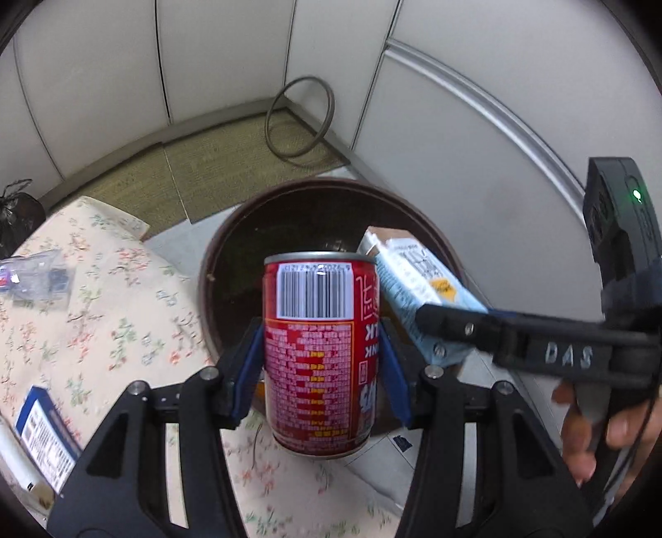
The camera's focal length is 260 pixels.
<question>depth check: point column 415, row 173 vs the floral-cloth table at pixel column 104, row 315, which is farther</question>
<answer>Point column 415, row 173</answer>
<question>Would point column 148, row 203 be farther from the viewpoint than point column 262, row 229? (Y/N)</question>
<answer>Y</answer>
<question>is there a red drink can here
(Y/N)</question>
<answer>Y</answer>
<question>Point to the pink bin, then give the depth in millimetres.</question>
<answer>Not in view</answer>
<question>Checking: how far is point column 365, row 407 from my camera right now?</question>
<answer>89 mm</answer>
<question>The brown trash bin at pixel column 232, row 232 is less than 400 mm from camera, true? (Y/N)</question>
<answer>Y</answer>
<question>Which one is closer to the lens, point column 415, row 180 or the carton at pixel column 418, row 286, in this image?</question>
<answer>The carton at pixel column 418, row 286</answer>
